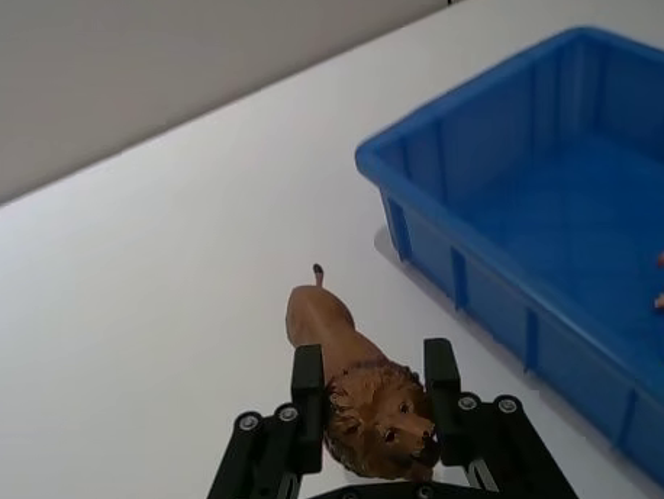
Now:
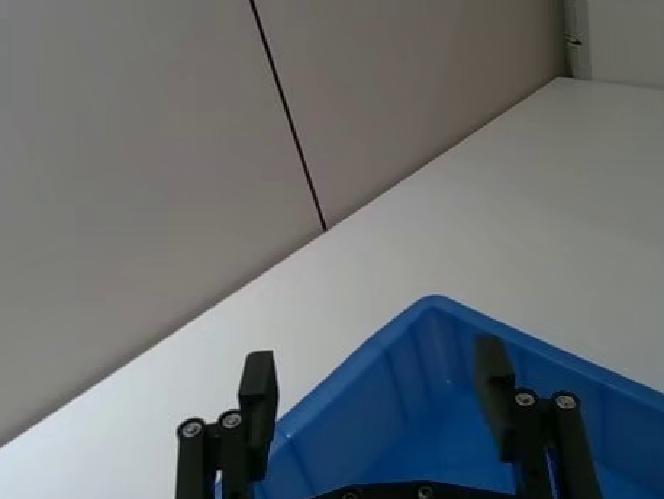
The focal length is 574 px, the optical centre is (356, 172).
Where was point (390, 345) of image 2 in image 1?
[536, 61]
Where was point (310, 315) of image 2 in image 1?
[433, 69]
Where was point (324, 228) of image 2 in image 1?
[448, 2]
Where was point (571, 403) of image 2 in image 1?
on the gripper
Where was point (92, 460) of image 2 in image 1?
[226, 155]
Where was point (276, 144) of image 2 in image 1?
out of view
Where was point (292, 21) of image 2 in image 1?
out of view
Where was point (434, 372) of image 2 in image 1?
[566, 108]
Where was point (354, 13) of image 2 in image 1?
out of view
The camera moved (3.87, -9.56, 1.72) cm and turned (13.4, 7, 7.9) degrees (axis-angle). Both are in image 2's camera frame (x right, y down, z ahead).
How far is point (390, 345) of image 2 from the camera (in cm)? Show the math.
Same point in image 1: (536, 61)
Lens distortion: small
Without the rotation = (536, 61) rotated by (-13.4, -7, -7.9) degrees = (452, 180)
Disparity in y = 180 − 345 = -165 px
Pixels from centre = 180 − 172 = 8 px
Depth = (focal length × move down − pixels from centre × move ahead) ÷ disparity = (574 × (-9.56) − 8 × 1.72) ÷ (-165) = (-5487.44 − 13.76) ÷ (-165) = -5501.2 ÷ (-165) = 33.3 cm
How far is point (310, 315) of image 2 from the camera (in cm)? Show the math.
Same point in image 1: (433, 69)
Lens distortion: small
Without the rotation = (433, 69) rotated by (-13.4, -7, -7.9) degrees = (356, 200)
Disparity in y = 200 − 315 = -115 px
Pixels from centre = 200 − 172 = 28 px
Depth = (focal length × move down − pixels from centre × move ahead) ÷ disparity = (574 × (-9.56) − 28 × 1.72) ÷ (-115) = (-5487.44 − 48.16) ÷ (-115) = -5535.6 ÷ (-115) = 48.1 cm
